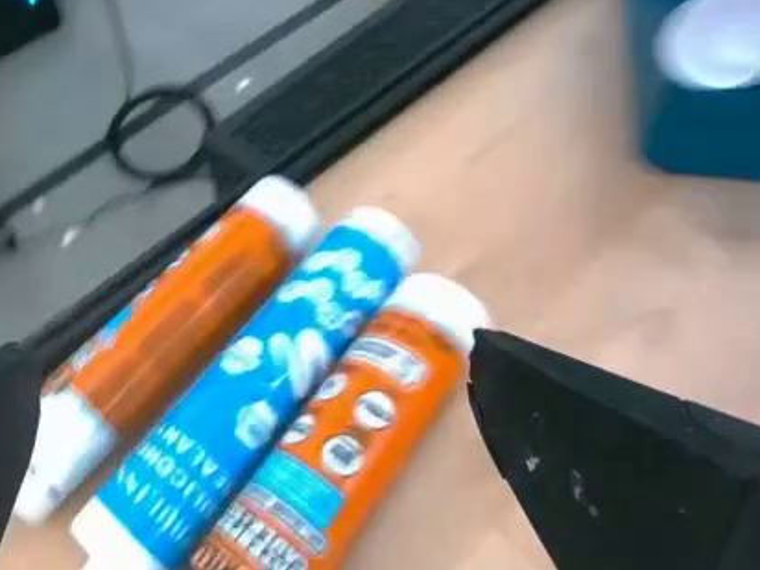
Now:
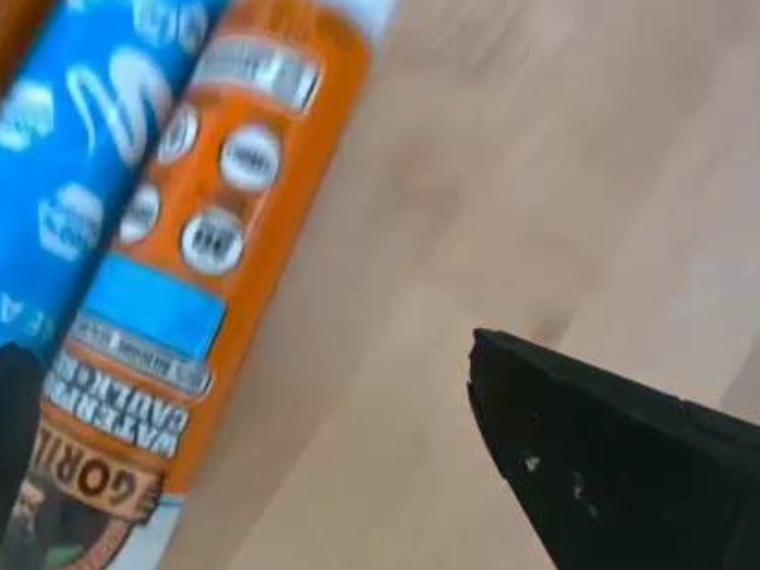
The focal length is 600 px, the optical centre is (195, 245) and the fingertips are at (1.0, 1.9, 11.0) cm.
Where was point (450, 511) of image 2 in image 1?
out of view
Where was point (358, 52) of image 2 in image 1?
[454, 362]
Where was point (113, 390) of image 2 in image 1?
[264, 532]
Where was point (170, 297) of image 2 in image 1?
[310, 484]
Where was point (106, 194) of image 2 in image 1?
[280, 412]
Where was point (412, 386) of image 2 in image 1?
out of view
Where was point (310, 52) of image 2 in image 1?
[422, 355]
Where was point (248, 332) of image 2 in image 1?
[358, 523]
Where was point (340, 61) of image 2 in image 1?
[441, 365]
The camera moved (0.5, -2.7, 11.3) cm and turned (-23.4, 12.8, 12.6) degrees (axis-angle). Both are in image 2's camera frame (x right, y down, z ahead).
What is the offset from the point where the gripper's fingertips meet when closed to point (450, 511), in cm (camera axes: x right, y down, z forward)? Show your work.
In image 1: out of view, so can't triangulate
Estimated depth ≈ 17.7 cm
Right of the camera = (x - centre x) × depth / focal length = (450 - 195) × 17.7 / 600 = 7.5 cm
Down from the camera = (y - centre y) × depth / focal length = (511 - 245) × 17.7 / 600 = 7.8 cm
Offset = (right, down, depth) - fingertips = (7.5, 7.8, 17.7) - (1.0, 1.9, 11.0) = (6.5, 5.9, 6.7) cm
Between the fingers? no
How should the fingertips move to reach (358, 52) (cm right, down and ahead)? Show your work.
In image 1: (454, 362)
Lens distortion: too large to triangulate
Estimated depth ≈ 17.3 cm
Right of the camera = (x - centre x) × depth / focal length = (358 - 195) × 17.3 / 600 = 4.7 cm
Down from the camera = (y - centre y) × depth / focal length = (52 - 245) × 17.3 / 600 = -5.6 cm
Offset = (right, down, depth) - fingertips = (4.7, -5.6, 17.3) - (1.0, 1.9, 11.0) = (3.7, -7.5, 6.3) cm
Between the fingers? no
